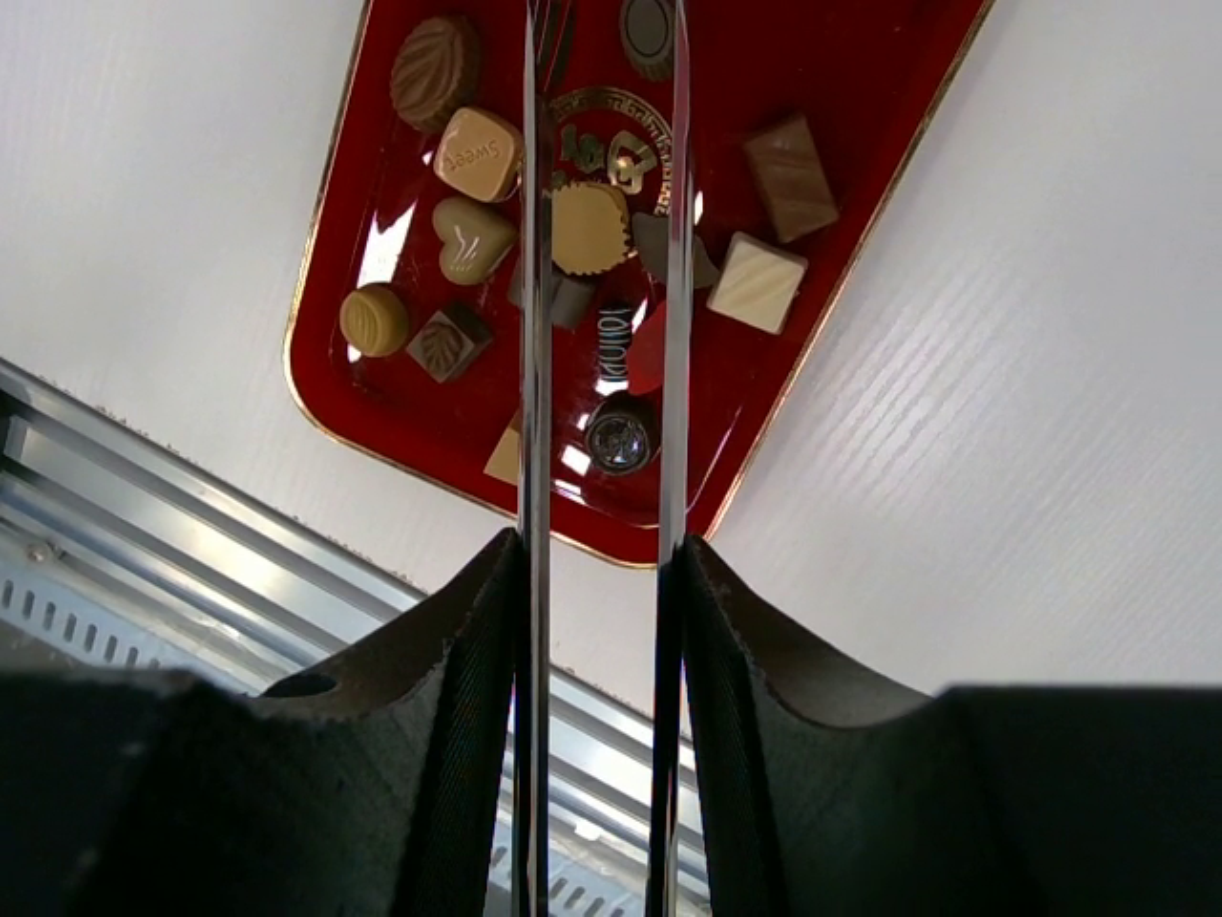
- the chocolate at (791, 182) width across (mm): 19
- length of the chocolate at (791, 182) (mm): 33
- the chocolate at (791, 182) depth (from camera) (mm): 223
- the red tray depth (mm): 223
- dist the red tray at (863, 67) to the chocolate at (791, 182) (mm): 41
